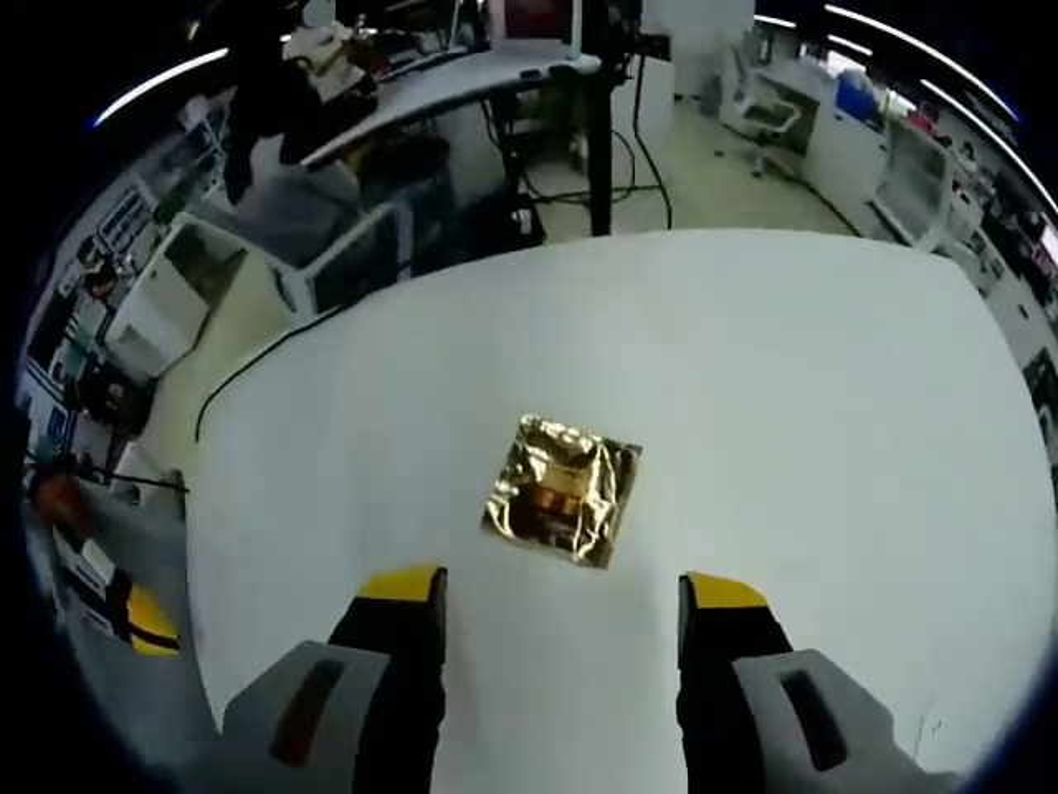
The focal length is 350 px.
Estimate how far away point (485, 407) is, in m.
0.187
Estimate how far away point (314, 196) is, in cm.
54.2
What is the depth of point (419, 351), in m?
0.210
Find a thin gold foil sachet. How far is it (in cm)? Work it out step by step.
Pixel: (564, 483)
Endpoints: (501, 473), (623, 510)
Size in pixels = √((623 - 501)² + (510 - 473)²) = 127 px
Physical size ≈ 6.1 cm
Depth = focal length · physical size / size in pixels = 350 · 6.1 / 127 = 16.8 cm
